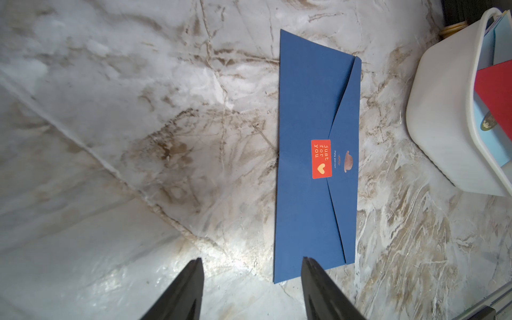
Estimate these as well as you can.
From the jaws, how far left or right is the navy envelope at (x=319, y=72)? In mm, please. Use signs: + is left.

-68

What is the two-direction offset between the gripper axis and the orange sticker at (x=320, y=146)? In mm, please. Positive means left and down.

-71, -21

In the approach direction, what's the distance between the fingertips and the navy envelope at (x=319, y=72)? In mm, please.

143

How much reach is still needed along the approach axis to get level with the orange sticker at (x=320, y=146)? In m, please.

0.112

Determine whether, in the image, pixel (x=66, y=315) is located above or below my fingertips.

below

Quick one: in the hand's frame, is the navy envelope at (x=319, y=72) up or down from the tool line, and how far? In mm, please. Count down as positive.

-85

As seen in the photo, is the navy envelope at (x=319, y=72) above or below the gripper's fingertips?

above

